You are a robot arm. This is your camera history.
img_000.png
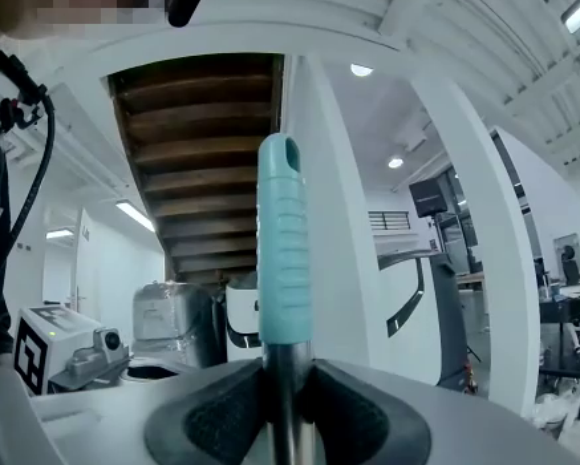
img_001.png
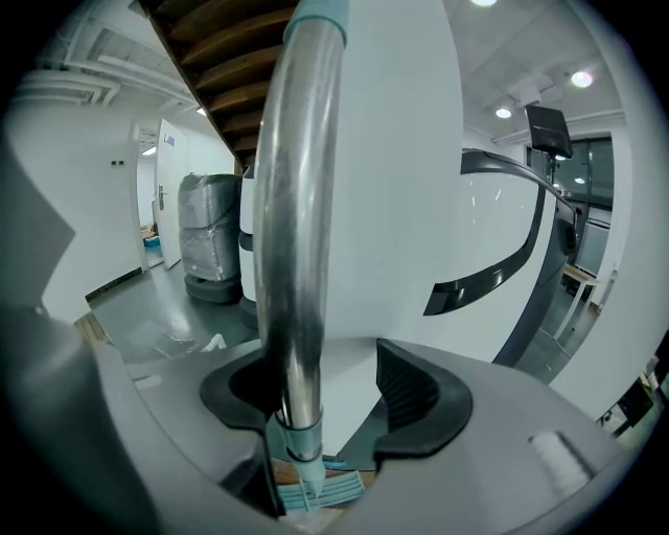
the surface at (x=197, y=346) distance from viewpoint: 76.9 cm
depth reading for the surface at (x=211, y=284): 109.9 cm
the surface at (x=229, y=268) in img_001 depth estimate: 114.6 cm
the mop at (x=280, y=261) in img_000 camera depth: 9.1 cm
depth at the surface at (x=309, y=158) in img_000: 123.7 cm
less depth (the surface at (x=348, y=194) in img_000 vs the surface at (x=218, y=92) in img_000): the surface at (x=348, y=194) in img_000
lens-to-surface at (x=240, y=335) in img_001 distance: 91.5 cm
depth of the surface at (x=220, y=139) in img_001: 224.0 cm
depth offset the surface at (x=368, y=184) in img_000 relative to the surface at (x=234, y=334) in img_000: 620.1 cm
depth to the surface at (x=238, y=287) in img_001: 119.9 cm
